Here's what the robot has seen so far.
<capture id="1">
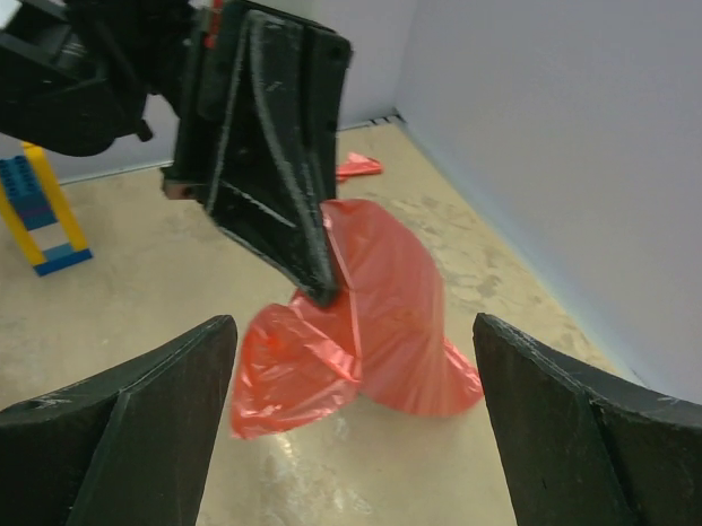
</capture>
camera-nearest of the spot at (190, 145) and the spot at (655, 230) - the spot at (190, 145)
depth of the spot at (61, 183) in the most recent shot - 26.6 inches
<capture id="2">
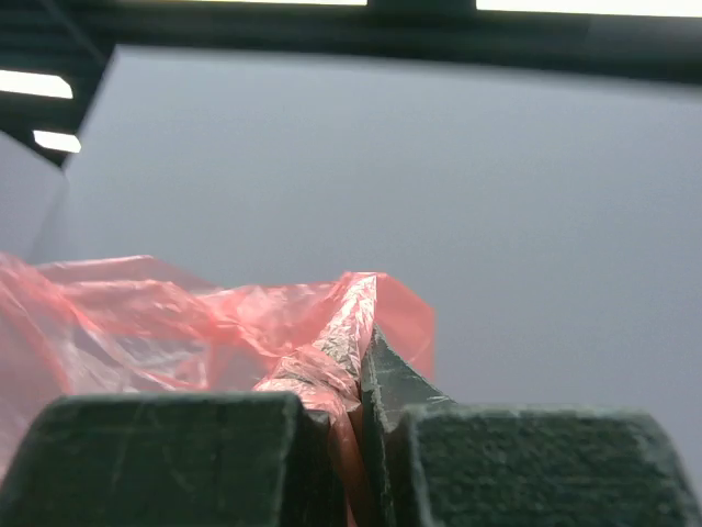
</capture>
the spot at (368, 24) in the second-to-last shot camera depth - 30.2 inches
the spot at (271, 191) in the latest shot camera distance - 25.1 inches
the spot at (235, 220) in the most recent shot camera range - 25.1 inches
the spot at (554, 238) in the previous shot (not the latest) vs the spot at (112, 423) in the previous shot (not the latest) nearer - the spot at (112, 423) in the previous shot (not the latest)
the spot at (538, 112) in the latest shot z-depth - 22.7 inches
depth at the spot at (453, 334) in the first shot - 22.4 inches
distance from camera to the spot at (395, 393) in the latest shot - 3.2 inches
